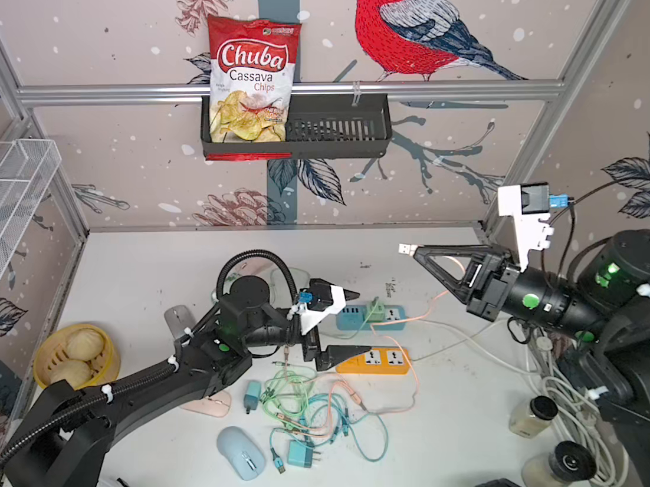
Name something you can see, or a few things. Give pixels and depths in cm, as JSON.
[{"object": "teal multi-head charging cable", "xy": [307, 429], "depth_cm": 85.4}, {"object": "clear shaker bottle black cap", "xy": [531, 420], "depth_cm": 81.2}, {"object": "aluminium back crossbar", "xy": [293, 88], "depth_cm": 89.1}, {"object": "Chuba cassava chips bag", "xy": [252, 63], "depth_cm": 84.4}]
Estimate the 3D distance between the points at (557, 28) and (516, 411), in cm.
78.8
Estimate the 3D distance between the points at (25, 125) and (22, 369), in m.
0.556
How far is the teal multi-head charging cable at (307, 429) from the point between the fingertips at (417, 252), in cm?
49.4
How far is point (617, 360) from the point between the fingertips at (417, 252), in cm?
21.1
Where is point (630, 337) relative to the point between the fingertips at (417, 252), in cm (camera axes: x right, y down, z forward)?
16.6, 8.4, -10.3
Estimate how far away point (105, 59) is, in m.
0.911
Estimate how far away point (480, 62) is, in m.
0.933
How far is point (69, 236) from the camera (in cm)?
124.8
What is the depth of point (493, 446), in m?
0.845
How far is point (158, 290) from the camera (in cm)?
109.9
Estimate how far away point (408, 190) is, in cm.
120.1
